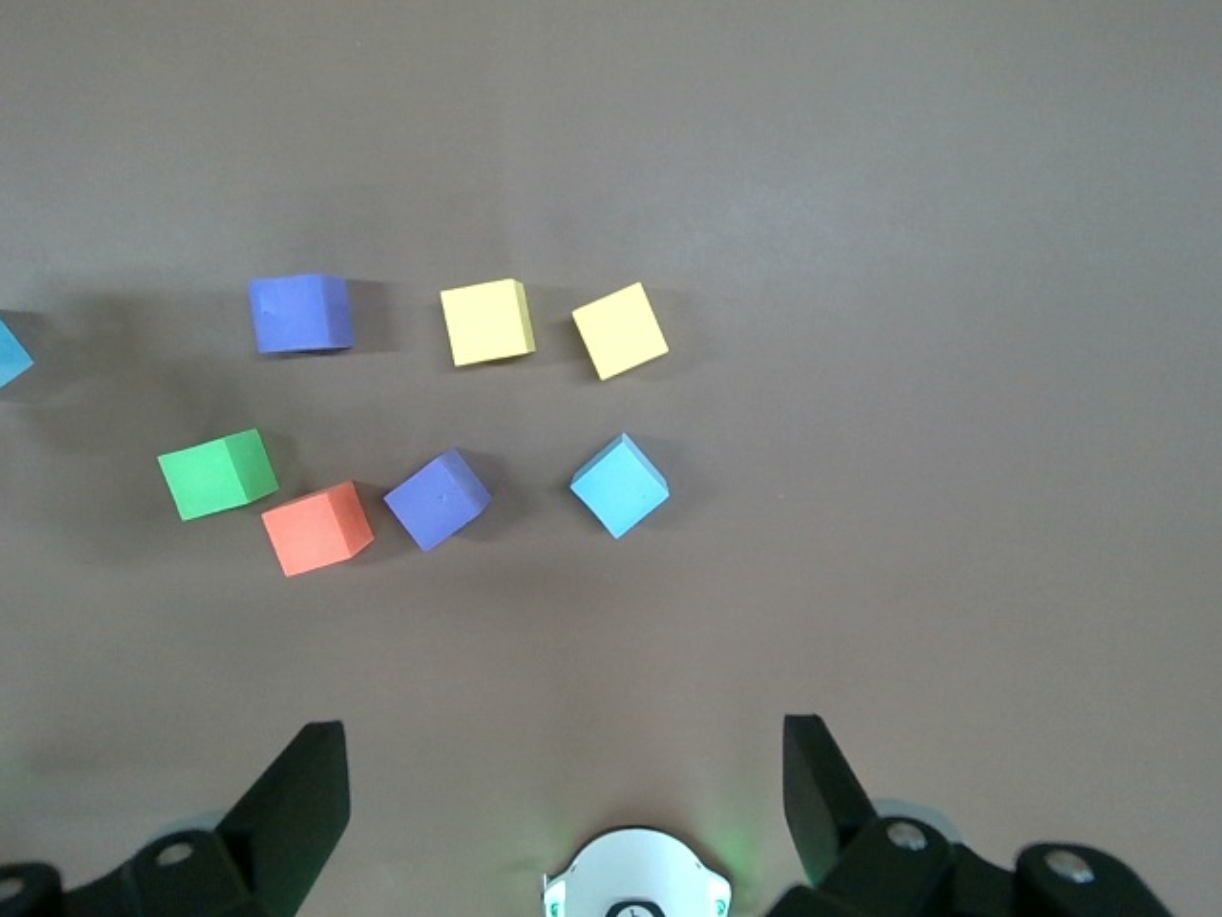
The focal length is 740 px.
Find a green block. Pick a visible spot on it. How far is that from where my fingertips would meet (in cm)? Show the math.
Where the fingertips would meet: at (566, 730), depth ≈ 16.4 cm
Green block: at (226, 472), depth ≈ 62.2 cm
Ahead = object depth − fingertip depth = 62.2 − 16.4 = 45.8 cm
Right of the fingertips ≈ -31.9 cm
Down from the fingertips ≈ -5.0 cm
Total distance = √(ahead² + right² + down²) = √(45.8² + (-31.9)² + (-5.0)²) = 56.0 cm
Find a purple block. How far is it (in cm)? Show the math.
Pixel: (443, 495)
Opposite edges: (405, 525), (474, 473)
Apparent size = √((474 − 405)² + (525 − 473)²) = 86 px
True size ≈ 7.3 cm
Distance from the camera = focal length × true size / apparent size = 740 × 7.3 / 86 = 62.8 cm
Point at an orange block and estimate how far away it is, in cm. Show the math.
Pixel: (319, 530)
Opposite edges: (273, 547), (364, 513)
Apparent size = √((364 − 273)² + (547 − 513)²) = 97 px
True size ≈ 8.1 cm
Distance from the camera = focal length × true size / apparent size = 740 × 8.1 / 97 = 61.8 cm
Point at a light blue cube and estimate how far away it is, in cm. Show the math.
Pixel: (621, 486)
Opposite edges: (595, 457), (645, 515)
Apparent size = √((645 − 595)² + (515 − 457)²) = 77 px
True size ≈ 6.5 cm
Distance from the camera = focal length × true size / apparent size = 740 × 6.5 / 77 = 62.5 cm
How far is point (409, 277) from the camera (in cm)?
65.3
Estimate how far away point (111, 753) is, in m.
0.74
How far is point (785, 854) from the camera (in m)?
0.74
